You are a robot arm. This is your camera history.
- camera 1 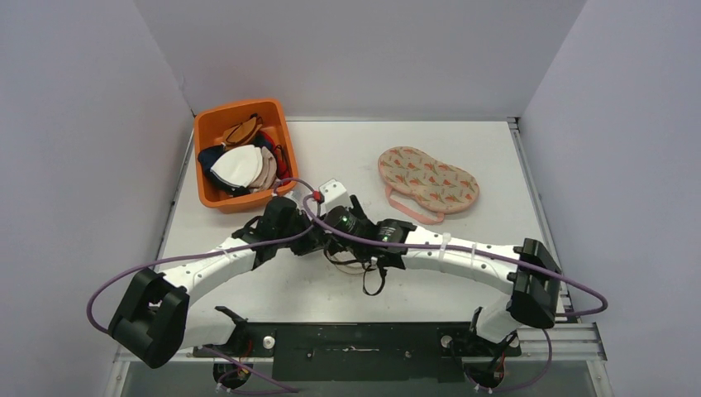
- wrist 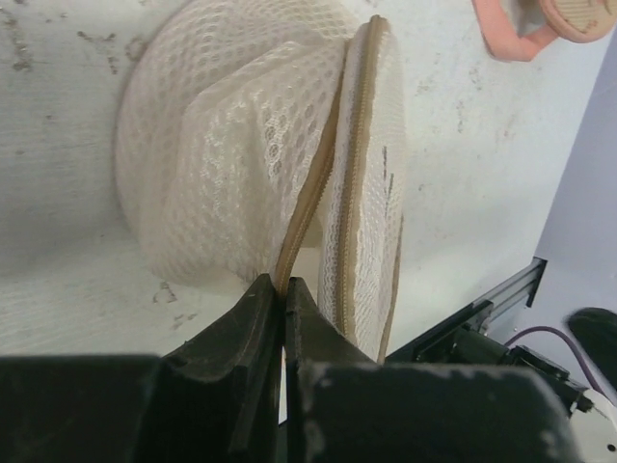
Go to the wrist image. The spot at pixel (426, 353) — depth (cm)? 47.5 cm
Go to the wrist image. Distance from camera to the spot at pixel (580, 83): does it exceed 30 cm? yes
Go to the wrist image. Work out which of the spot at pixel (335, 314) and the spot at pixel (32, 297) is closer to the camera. the spot at pixel (335, 314)
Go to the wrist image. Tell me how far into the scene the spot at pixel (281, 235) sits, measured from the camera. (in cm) 12.0 cm
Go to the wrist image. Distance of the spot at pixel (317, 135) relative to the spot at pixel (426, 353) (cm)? 41.1 cm
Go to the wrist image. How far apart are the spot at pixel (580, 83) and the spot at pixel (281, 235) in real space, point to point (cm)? 57.7 cm
